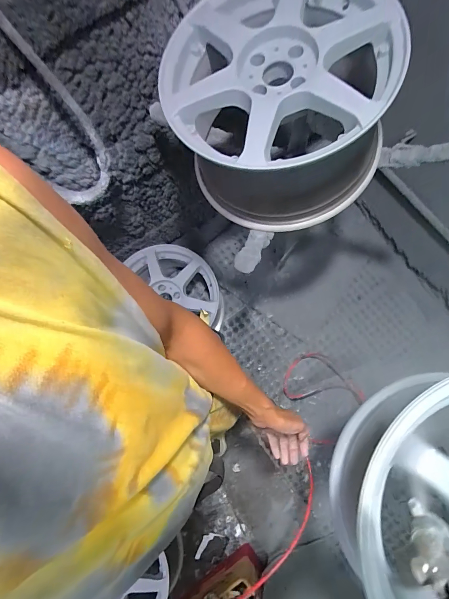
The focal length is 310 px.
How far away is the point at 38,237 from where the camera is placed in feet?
0.58

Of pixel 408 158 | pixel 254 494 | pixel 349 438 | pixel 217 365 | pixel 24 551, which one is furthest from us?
pixel 254 494

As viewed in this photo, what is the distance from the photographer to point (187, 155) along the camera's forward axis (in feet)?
3.61

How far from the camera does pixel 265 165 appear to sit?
54.7 centimetres

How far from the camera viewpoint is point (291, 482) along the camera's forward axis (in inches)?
48.11

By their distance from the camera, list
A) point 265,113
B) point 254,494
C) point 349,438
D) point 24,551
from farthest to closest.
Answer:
point 254,494 → point 265,113 → point 349,438 → point 24,551

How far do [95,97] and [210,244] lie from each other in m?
0.84

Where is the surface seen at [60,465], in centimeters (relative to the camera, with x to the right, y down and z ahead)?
(-9.3, 9.8, 18.1)

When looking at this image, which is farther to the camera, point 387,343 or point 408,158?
point 387,343

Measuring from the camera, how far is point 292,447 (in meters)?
0.59

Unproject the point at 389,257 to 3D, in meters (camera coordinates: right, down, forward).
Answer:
(0.804, -0.184, 1.464)

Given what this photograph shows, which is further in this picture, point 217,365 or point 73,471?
point 217,365

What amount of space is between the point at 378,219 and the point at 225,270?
2.435 ft

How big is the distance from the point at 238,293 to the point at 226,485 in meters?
0.86

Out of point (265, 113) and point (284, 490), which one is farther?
point (284, 490)

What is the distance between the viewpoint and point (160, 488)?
298 millimetres

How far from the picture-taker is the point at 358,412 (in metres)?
0.55

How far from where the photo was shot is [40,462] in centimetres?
17.0

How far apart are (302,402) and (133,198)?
104.4cm

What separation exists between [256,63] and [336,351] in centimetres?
107.9

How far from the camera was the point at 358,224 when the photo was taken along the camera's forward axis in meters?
1.47

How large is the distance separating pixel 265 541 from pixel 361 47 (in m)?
1.57

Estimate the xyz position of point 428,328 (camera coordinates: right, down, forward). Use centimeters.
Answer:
(94.4, 14.6, 133.4)
